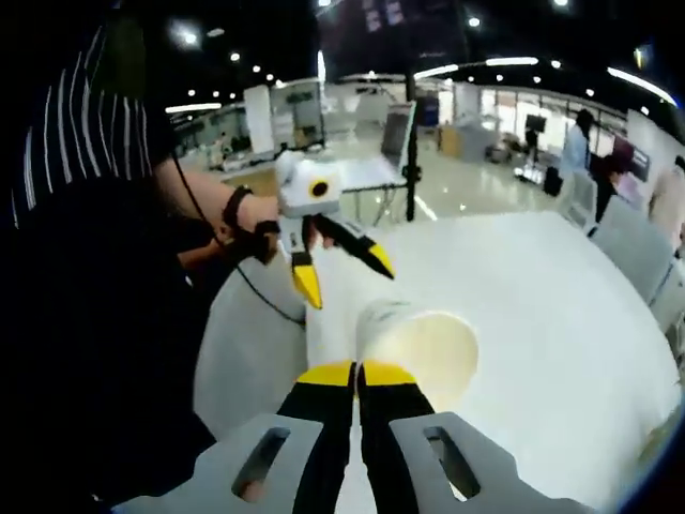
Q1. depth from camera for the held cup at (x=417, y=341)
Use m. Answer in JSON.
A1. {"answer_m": 0.103}

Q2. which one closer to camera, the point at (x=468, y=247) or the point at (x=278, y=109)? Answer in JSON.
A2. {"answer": "point at (x=468, y=247)"}

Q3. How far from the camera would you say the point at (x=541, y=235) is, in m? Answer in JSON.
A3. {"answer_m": 0.650}

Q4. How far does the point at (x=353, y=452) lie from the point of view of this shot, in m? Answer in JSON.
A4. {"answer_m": 0.240}

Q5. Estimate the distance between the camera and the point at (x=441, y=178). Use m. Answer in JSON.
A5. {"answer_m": 3.502}

